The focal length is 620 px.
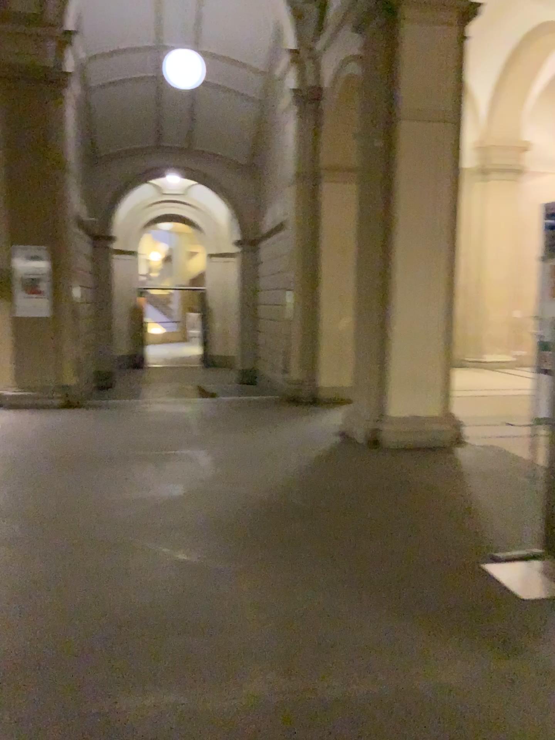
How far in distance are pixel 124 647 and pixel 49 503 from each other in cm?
195

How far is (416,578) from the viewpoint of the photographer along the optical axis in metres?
3.16

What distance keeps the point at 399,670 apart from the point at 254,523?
65.5 inches

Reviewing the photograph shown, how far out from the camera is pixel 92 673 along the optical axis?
2318 mm

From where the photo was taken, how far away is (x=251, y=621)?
2705 mm

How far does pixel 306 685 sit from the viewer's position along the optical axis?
2.27 m

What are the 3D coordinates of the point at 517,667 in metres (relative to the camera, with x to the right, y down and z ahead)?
(0.94, 1.19, 2.40)

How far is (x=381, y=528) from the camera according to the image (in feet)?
12.5

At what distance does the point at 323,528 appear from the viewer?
12.5 feet

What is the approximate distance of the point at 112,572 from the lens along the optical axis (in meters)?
3.15

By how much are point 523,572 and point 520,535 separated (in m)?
0.76

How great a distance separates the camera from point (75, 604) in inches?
111

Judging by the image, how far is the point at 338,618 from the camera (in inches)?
108

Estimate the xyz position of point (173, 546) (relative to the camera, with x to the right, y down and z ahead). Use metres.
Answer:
(-0.58, 1.05, 3.51)

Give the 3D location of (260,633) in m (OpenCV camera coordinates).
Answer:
(-0.07, 1.15, 2.61)
